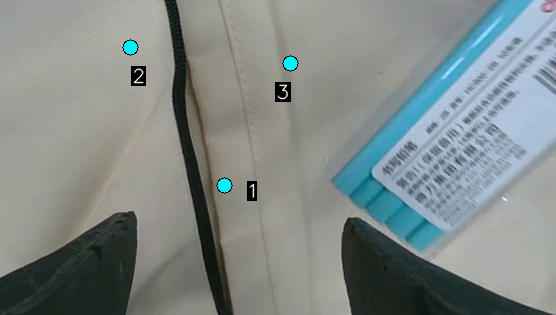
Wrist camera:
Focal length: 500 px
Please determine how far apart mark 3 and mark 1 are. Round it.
~6cm

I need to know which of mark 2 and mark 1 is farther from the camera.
That's mark 1.

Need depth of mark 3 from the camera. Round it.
21cm, roughly.

